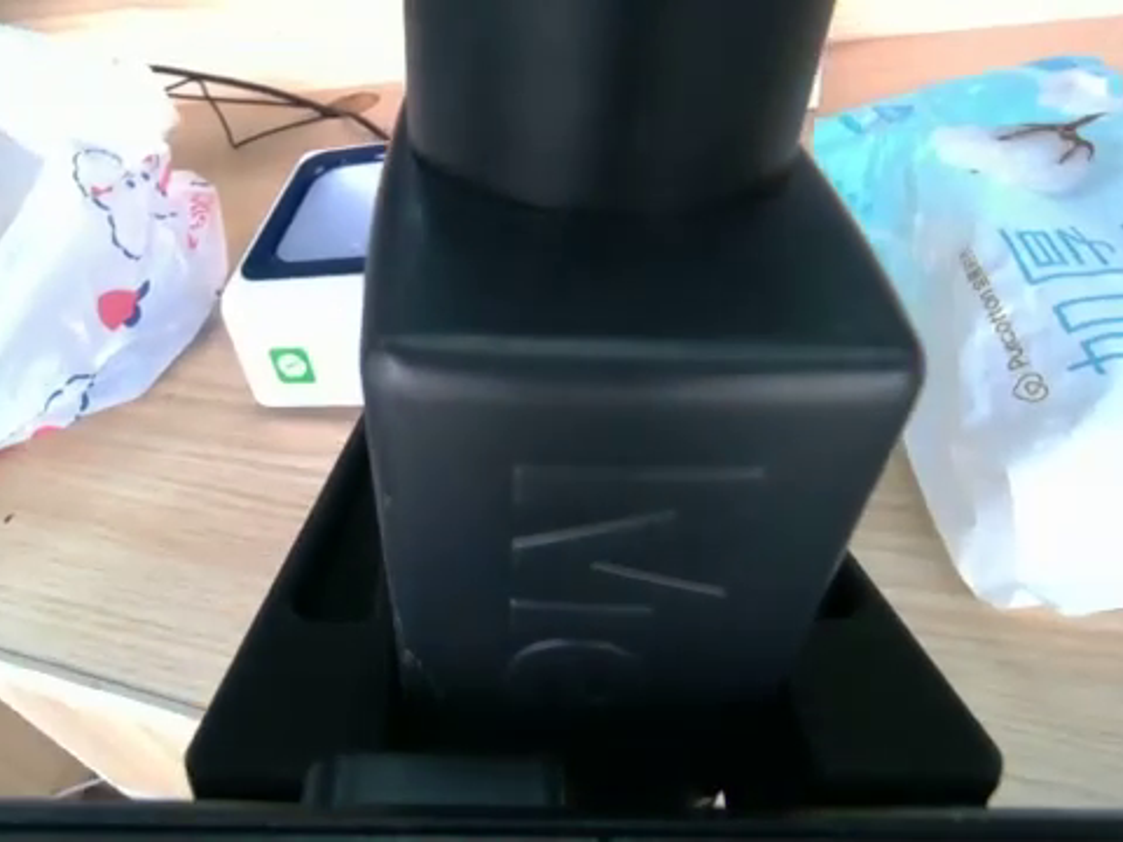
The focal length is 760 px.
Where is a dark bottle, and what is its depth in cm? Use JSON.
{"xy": [644, 359], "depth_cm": 5.0}
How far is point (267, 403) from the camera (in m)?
0.331
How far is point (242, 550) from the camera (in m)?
0.293
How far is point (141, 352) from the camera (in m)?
0.351
